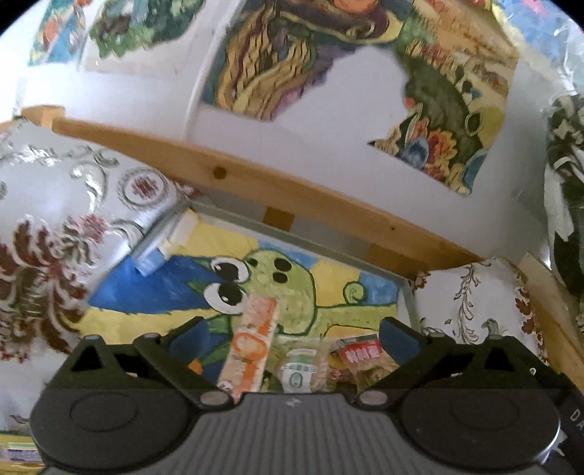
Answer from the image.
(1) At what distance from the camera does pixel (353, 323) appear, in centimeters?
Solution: Roughly 33.4 centimeters from the viewpoint.
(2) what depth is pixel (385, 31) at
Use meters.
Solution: It's roughly 0.317 meters from the lens.
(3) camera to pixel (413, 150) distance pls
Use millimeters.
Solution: It's roughly 421 millimeters from the lens.
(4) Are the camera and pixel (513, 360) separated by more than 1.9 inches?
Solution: Yes
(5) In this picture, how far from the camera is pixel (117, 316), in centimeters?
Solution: About 21.8 centimeters.
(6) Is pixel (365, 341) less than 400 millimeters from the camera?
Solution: Yes
